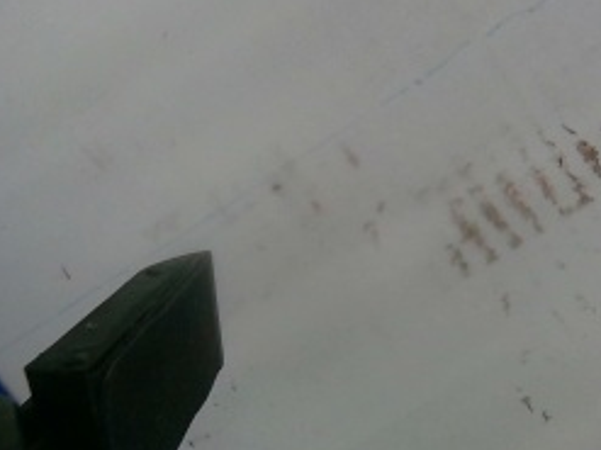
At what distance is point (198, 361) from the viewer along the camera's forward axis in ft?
0.298

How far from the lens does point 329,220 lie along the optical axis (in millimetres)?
214

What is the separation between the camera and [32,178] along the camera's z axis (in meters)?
0.230

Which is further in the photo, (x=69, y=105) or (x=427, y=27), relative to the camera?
(x=69, y=105)

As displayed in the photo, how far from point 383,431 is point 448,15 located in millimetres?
171

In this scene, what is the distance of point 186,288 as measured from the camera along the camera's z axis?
0.087 meters

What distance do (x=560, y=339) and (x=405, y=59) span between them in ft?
0.427

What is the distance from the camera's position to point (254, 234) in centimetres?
21.9

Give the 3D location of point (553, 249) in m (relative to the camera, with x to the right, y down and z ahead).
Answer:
(0.102, 0.010, 0.201)

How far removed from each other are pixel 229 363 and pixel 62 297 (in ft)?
0.242

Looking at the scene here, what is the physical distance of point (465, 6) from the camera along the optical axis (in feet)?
0.654

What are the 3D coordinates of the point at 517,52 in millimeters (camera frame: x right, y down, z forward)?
(84, -68, 198)

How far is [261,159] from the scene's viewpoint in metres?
0.216

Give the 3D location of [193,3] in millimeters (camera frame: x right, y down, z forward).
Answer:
(-40, -85, 215)

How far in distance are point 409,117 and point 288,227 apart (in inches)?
2.56

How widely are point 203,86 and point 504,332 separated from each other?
6.16 inches

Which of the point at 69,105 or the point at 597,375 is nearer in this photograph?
the point at 597,375

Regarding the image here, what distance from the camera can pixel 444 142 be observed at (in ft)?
0.671

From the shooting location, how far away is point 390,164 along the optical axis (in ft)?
0.683

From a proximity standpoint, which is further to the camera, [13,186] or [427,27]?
[13,186]

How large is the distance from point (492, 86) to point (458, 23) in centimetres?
2.8
